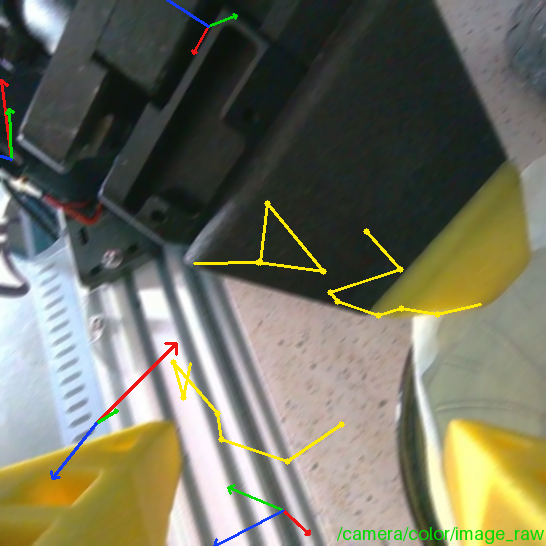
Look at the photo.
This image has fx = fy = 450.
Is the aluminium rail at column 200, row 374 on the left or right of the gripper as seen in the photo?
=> Left
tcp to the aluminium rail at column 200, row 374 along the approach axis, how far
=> 171mm
